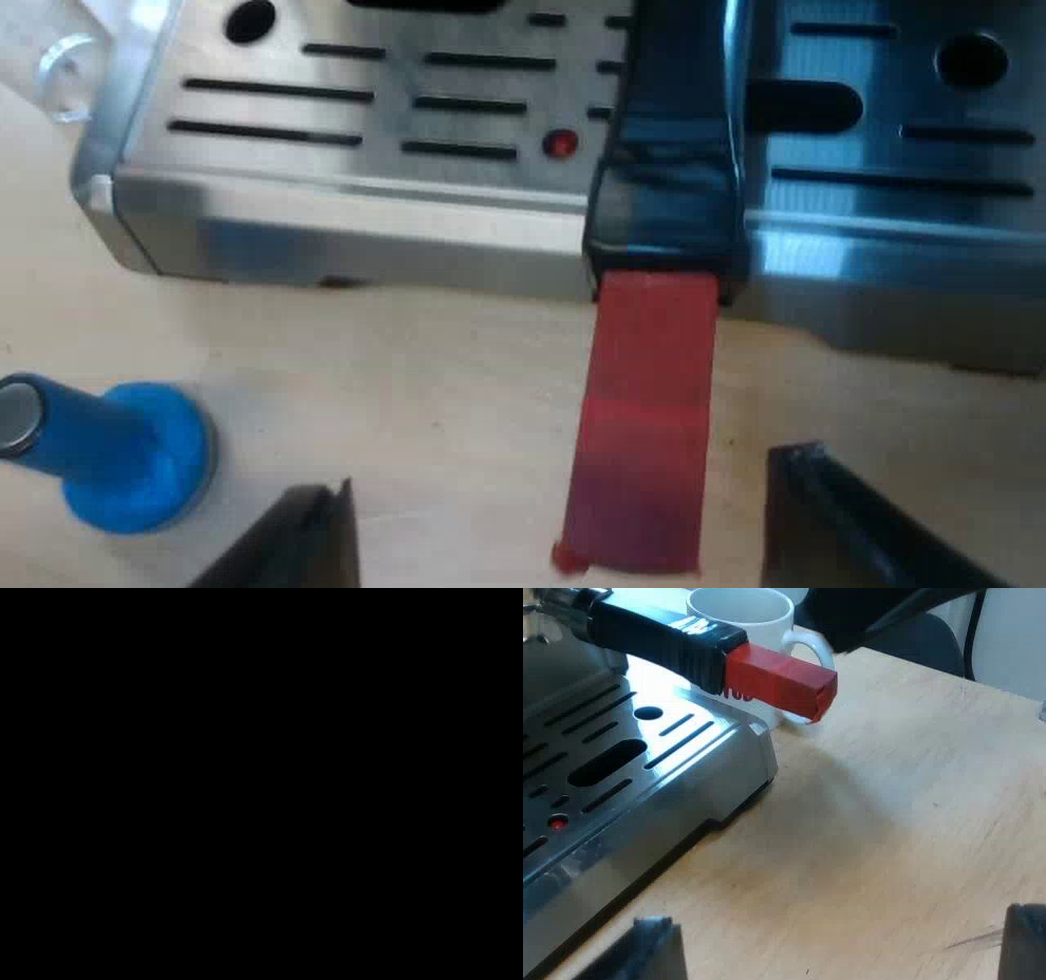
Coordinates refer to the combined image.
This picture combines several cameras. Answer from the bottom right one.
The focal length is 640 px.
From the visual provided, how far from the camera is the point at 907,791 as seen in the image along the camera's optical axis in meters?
0.477

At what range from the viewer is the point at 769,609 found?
0.525 metres

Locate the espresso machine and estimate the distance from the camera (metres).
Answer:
(540,865), 0.313 metres

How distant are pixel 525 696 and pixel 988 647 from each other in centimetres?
103.0

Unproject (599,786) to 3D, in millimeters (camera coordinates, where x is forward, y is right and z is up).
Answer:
(364, -102, -2)

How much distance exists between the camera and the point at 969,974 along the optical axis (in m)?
0.343

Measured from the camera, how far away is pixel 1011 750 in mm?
533

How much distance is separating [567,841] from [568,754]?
0.079 meters

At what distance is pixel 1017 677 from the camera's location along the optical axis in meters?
1.255

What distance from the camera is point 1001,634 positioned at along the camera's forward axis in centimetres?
122.8

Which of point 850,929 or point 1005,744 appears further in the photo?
point 1005,744

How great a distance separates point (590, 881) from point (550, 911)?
0.025m

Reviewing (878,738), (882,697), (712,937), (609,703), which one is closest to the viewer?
(712,937)

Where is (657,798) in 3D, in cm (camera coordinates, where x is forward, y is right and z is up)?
(36.4, -7.1, -0.8)

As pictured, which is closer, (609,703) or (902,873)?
(902,873)

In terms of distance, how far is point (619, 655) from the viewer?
0.476 meters

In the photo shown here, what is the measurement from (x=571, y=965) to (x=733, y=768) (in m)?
0.149

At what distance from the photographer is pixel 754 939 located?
13.95 inches
